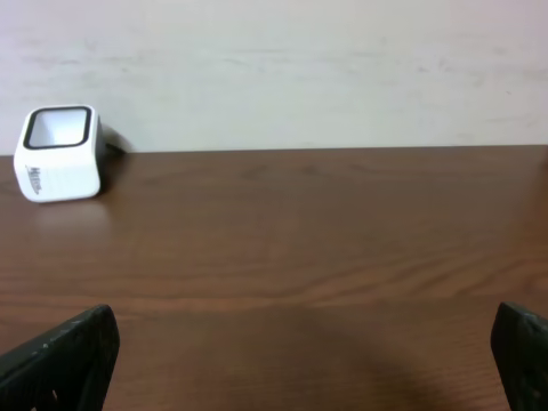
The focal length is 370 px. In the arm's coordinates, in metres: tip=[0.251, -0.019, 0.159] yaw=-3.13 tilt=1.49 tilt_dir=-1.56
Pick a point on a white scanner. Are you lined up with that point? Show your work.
White scanner: pixel (58, 154)
Where the gripper would land if lowered vertically: below the picture
Error right in the picture ≈ -0.284 m
Error up in the picture ≈ 0.333 m
Picture right, in the arm's axes = (cos(yaw), sin(yaw)) = (cos(-3.13), sin(-3.13)) = (-1.000, -0.012)
Picture up, in the arm's axes = (-sin(yaw), cos(yaw)) = (0.012, -1.000)
Move = error right × picture right + error up × picture up = -0.284 × (-1.000, -0.012) + 0.333 × (0.012, -1.000) = (0.288, -0.330) m
Target = tip + move = (0.251, -0.019) + (0.288, -0.330) = (0.539, -0.349) m
Length of the move = √(0.288² + (-0.330)²) = 0.438 m
Lined up (within 0.02 m)? 0.438 ≥ 0.02, so no
